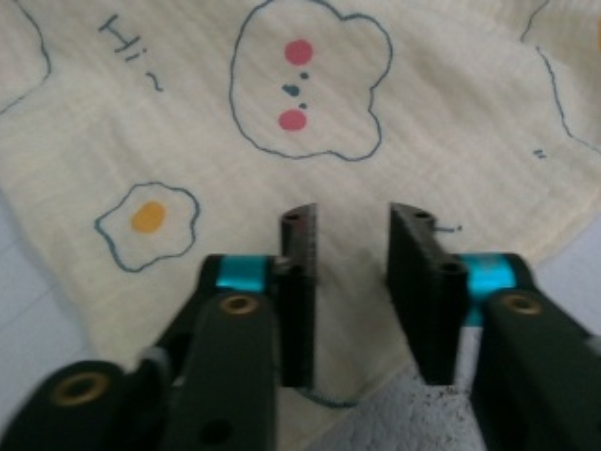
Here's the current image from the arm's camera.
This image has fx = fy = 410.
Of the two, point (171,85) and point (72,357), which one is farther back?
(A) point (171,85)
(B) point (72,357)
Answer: A
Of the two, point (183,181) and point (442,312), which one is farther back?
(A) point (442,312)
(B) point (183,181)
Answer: B
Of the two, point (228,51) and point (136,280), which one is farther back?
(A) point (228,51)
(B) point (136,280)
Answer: A
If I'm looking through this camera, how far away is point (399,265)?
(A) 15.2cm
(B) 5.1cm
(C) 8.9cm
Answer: C
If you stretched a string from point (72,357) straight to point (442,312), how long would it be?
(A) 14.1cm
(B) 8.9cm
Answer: B
